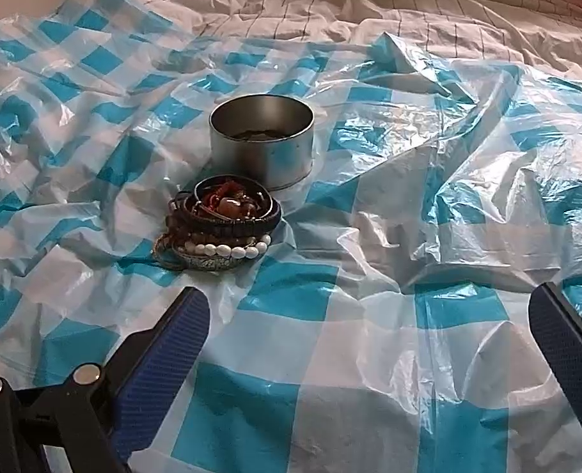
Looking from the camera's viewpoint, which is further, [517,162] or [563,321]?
[517,162]

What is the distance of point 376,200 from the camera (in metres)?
0.305

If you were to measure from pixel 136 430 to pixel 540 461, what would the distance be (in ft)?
0.571

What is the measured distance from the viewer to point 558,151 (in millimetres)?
314

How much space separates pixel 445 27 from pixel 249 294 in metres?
0.635

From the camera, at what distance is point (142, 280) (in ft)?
0.850

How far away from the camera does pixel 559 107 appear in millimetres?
411

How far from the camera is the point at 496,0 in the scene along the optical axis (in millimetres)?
812

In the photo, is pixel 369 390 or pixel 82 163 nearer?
pixel 369 390

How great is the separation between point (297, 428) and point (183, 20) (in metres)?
0.771

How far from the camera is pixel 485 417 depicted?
158 mm

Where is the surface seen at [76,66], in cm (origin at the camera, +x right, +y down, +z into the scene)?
(-34.2, -23.7, 49.7)

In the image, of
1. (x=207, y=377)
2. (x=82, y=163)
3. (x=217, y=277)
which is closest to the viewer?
(x=207, y=377)

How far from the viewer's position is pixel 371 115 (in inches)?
16.65

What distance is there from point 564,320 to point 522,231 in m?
0.215

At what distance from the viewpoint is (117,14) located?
60.4 cm

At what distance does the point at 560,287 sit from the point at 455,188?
0.123 m

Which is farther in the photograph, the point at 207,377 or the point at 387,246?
the point at 387,246

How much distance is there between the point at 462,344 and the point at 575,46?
0.767m

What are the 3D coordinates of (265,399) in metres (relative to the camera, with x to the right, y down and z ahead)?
(-0.015, 0.077, 0.176)

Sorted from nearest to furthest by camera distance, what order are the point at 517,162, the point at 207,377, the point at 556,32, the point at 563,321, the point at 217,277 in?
1. the point at 563,321
2. the point at 207,377
3. the point at 217,277
4. the point at 517,162
5. the point at 556,32

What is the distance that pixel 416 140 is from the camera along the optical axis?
0.386 meters

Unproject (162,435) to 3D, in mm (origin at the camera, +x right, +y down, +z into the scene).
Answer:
(-67, 99, 171)
